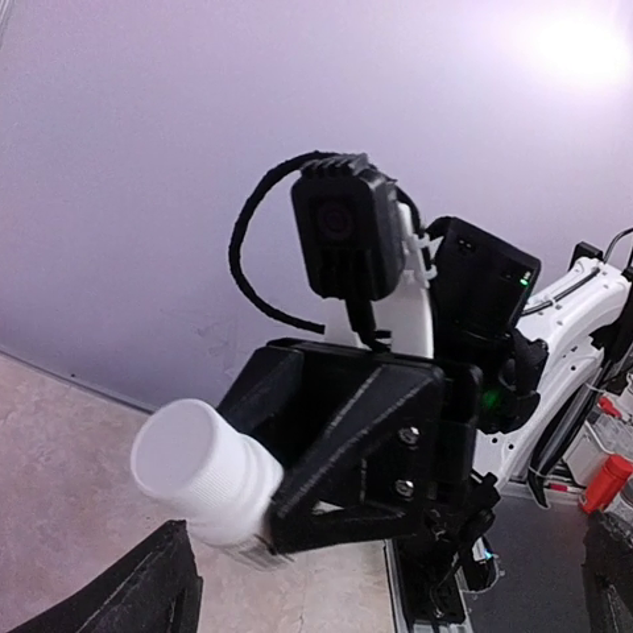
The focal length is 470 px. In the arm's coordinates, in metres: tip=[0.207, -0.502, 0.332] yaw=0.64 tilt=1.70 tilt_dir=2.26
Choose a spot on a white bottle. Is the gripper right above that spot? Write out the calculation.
White bottle: pixel (205, 464)
Going straight down, the gripper lands: below the picture
Gap right in the picture ~ -0.044 m
Gap up in the picture ~ 0.004 m
Picture right, in the arm's axes = (cos(yaw), sin(yaw)) = (cos(0.64), sin(0.64)) = (0.802, 0.597)
Picture up, in the arm's axes = (-sin(yaw), cos(yaw)) = (-0.597, 0.802)
Move = gap right * picture right + gap up * picture up = -0.044 * (0.802, 0.597) + 0.004 * (-0.597, 0.802) = (-0.038, -0.023) m
Goal = tip + move = (0.207, -0.502) + (-0.038, -0.023) = (0.169, -0.525) m
Distance to move = sqrt((-0.038)**2 + (-0.023)**2) = 0.044 m
Lined up (within 0.02 m)? 0.044 >= 0.02, so no
